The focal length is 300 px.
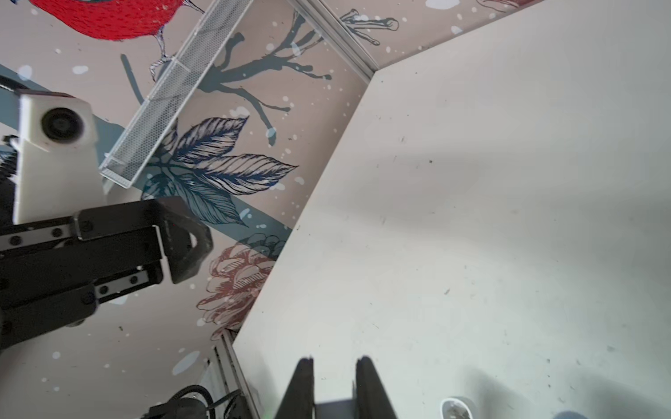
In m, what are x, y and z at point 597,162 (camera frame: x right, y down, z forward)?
(0.243, -0.041, 0.276)

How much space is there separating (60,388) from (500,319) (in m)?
0.781

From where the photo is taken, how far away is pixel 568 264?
0.848 feet

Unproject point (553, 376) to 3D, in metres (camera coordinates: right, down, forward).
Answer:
(0.167, 0.119, 0.233)

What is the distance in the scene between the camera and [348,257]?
493mm

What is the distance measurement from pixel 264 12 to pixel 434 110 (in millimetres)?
465

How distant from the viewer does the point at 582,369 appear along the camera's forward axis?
0.222 metres

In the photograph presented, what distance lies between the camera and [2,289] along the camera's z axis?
0.185 metres

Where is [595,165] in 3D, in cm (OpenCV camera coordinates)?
(24.1, -3.9, 27.6)

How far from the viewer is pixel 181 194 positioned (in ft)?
2.116

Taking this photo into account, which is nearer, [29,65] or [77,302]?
[77,302]

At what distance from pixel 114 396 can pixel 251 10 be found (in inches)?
32.74

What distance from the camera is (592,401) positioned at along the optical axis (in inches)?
8.34

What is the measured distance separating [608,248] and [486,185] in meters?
0.133

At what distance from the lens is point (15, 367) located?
1.803ft

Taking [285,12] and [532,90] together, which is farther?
[285,12]

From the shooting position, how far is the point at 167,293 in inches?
25.82

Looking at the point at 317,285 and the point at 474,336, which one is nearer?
the point at 474,336

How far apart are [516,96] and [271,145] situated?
51.9cm

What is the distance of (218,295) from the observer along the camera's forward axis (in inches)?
27.94

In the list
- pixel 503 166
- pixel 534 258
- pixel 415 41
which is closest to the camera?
pixel 534 258

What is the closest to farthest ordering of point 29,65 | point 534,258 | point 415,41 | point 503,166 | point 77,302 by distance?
point 77,302 < point 534,258 < point 503,166 < point 29,65 < point 415,41

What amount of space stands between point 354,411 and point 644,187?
11.80 inches
